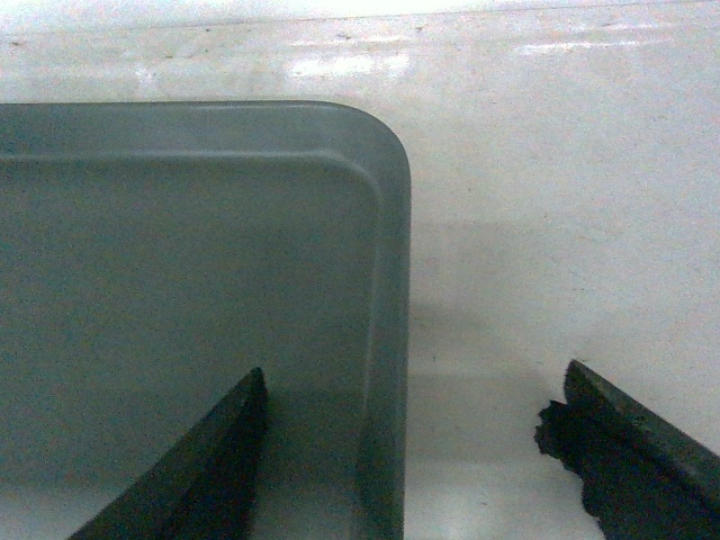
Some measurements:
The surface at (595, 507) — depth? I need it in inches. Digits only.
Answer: 3.4
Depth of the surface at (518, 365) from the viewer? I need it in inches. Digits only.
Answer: 4.2
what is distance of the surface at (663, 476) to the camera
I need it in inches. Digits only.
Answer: 2.7
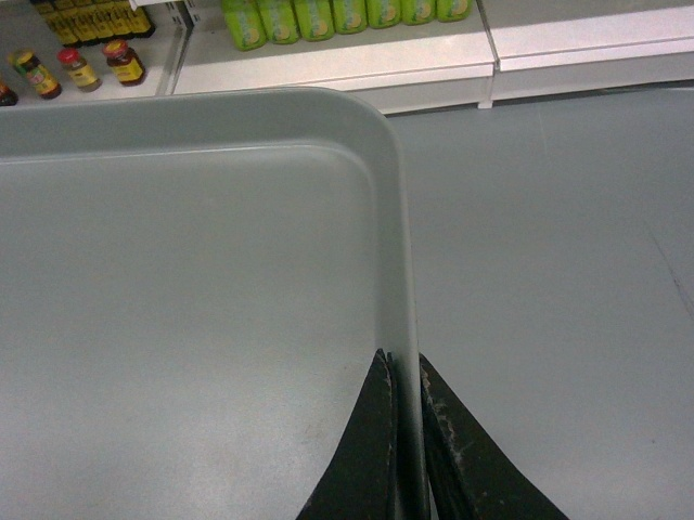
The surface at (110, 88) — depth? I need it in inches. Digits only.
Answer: 46.1
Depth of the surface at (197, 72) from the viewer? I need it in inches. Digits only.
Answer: 49.2
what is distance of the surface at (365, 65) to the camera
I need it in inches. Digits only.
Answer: 46.0
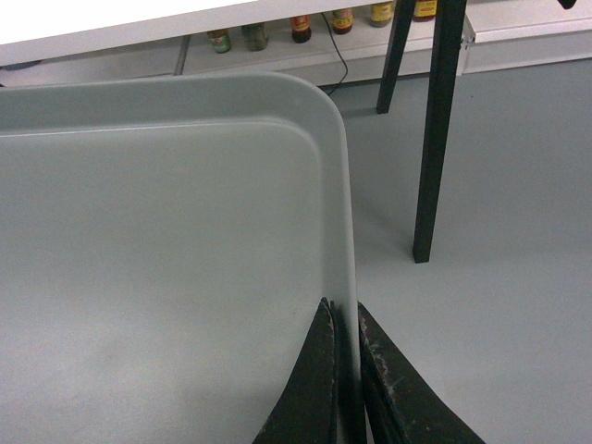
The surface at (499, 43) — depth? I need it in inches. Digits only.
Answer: 47.0
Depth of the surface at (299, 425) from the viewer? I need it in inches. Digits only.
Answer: 2.4
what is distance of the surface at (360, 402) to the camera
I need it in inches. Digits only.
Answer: 3.1
